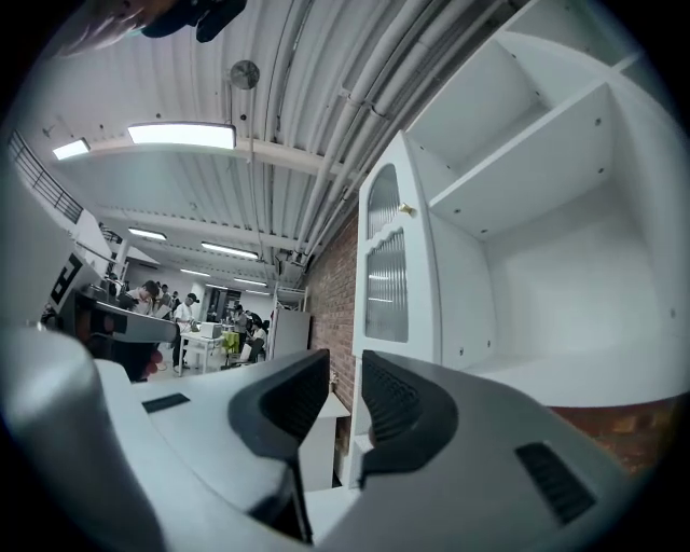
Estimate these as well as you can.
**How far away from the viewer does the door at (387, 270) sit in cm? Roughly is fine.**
39 cm, roughly.

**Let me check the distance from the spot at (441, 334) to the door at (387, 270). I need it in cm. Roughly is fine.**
Roughly 20 cm.

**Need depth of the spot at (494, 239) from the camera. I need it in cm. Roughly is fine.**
Roughly 33 cm from the viewpoint.

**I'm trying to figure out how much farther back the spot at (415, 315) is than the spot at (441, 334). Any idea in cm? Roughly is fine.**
My estimate is 4 cm.

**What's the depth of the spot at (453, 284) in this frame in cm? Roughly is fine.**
26 cm or so.

